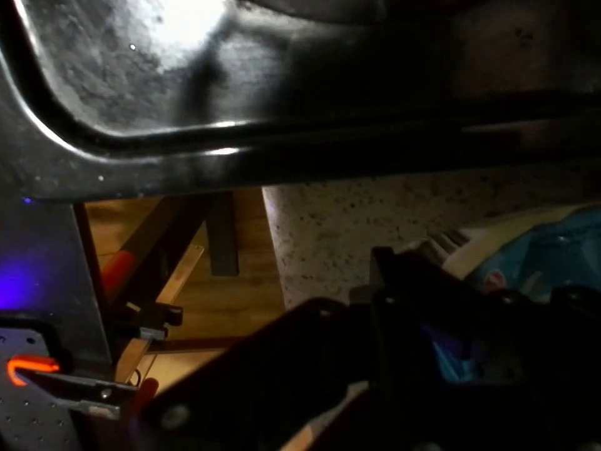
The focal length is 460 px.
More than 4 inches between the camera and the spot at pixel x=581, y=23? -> yes
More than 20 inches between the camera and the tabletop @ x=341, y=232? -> no
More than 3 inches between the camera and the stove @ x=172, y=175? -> yes
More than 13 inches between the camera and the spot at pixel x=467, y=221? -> no
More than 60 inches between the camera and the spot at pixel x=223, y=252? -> no
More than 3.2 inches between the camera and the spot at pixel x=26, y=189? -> yes
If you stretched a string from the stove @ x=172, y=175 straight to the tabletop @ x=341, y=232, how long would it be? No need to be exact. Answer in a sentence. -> The actual distance between the stove @ x=172, y=175 and the tabletop @ x=341, y=232 is close to 4 inches.
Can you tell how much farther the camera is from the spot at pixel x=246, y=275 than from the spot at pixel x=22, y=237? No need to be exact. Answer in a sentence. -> The difference in camera distance, the spot at pixel x=246, y=275 minus the spot at pixel x=22, y=237, is 39 inches.
